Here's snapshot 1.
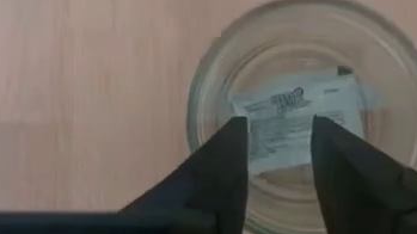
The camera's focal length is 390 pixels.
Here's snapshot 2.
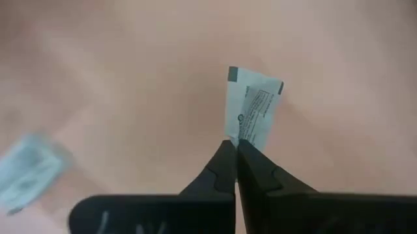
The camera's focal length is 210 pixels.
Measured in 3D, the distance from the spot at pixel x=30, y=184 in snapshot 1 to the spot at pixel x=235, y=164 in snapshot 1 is eleven centimetres.
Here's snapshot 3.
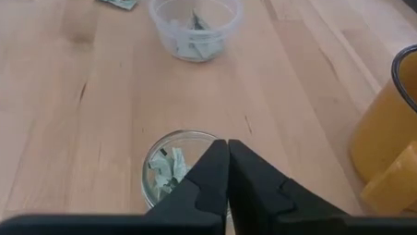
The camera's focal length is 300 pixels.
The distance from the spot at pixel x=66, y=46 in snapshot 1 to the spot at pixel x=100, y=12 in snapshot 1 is two centimetres.
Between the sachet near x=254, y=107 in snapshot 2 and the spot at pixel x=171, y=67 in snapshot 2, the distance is six centimetres.
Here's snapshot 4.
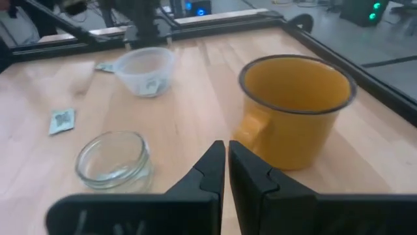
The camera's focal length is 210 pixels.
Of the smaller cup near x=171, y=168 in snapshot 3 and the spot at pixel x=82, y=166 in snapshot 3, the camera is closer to the smaller cup near x=171, y=168 in snapshot 3.
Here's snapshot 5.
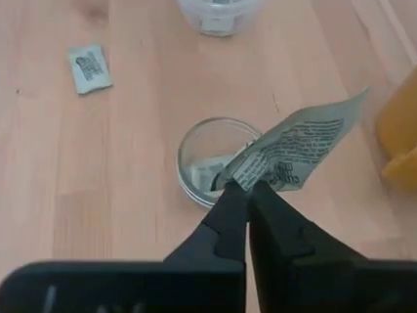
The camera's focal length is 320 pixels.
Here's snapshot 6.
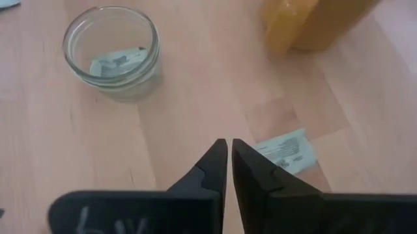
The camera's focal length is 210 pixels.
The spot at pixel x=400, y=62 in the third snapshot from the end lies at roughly two hundred four centimetres from the camera.
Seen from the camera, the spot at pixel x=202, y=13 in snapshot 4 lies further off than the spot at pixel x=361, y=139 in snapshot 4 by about two hundred nineteen centimetres.
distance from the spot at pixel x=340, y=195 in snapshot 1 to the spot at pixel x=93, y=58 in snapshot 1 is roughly twelve centimetres
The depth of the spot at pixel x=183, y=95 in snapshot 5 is thirty-one centimetres.
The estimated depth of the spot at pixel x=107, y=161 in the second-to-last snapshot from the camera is twenty-seven centimetres.
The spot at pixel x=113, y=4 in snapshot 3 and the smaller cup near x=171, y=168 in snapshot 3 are twenty-nine centimetres apart.
